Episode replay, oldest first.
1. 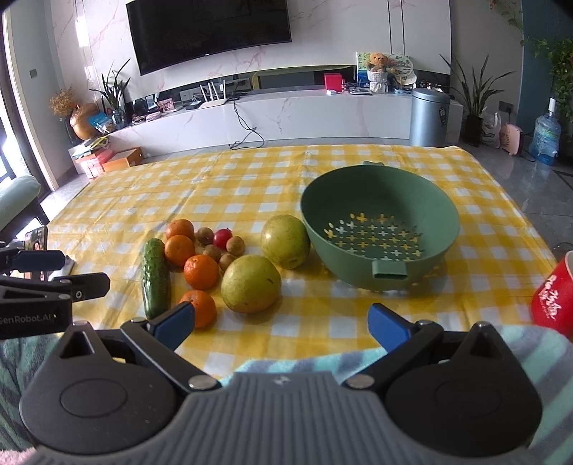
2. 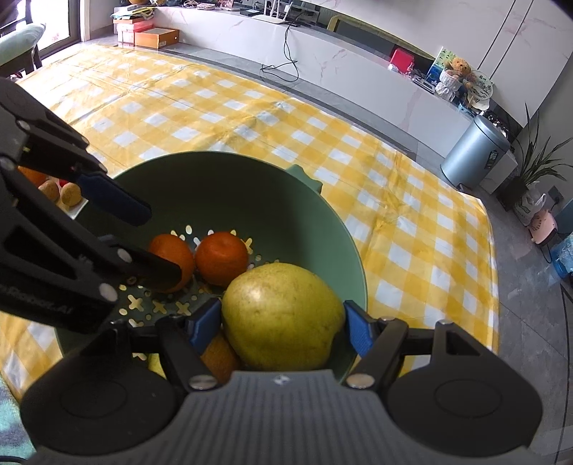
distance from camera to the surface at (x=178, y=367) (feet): 0.2
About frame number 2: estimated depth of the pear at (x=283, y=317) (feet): 0.4
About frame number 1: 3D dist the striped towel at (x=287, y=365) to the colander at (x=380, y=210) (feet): 0.9
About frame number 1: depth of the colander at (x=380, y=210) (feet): 1.3
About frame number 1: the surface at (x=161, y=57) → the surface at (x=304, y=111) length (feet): 3.9
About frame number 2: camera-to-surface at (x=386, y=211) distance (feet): 1.1
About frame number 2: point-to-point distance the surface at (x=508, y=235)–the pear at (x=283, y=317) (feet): 5.7
